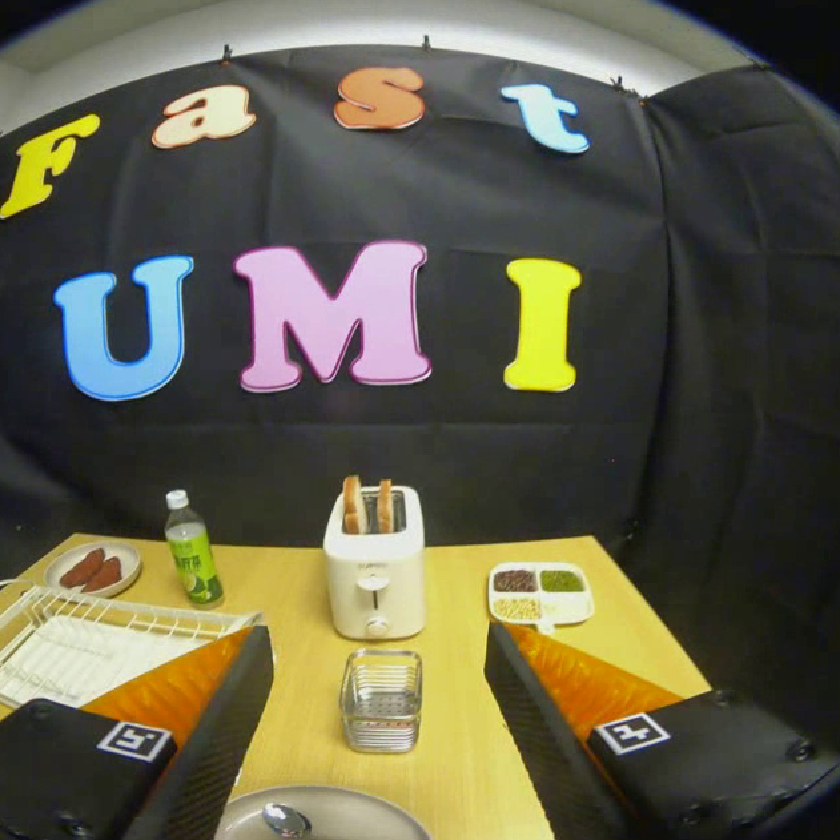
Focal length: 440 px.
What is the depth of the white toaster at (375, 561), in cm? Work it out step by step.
Physical size ≈ 11.3 cm
Edges: (327, 563), (422, 561)
Size in the image = √((422 − 327)² + (563 − 561)²) = 95 px
Depth = focal length × physical size / size in the image = 440 × 11.3 / 95 = 52.3 cm
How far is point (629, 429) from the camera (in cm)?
84.3
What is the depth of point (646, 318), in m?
0.76
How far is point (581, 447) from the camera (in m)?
0.85
